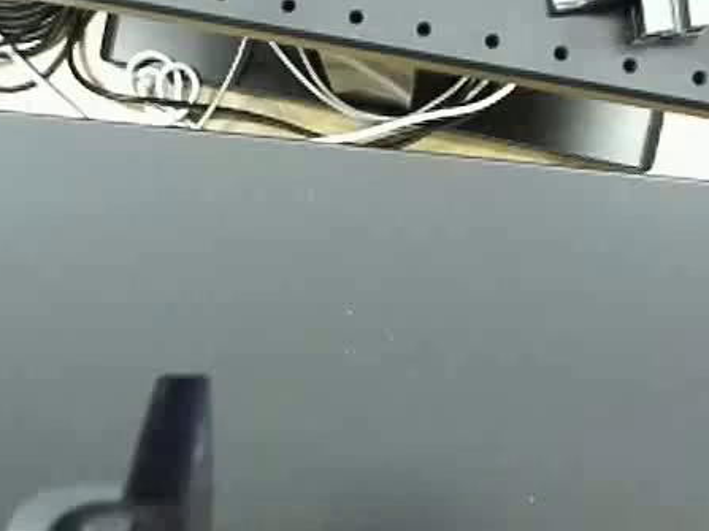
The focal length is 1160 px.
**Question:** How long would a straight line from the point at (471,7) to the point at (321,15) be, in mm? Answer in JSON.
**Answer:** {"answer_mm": 71}

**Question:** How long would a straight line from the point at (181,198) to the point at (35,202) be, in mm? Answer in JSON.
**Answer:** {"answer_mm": 66}

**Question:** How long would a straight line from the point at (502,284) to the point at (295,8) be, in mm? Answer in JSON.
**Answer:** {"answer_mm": 164}

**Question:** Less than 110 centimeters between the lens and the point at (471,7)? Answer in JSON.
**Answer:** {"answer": true}

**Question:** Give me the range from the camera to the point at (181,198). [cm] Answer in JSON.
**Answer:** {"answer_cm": 51.8}

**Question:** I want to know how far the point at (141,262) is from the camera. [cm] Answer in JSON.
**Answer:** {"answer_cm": 51.9}

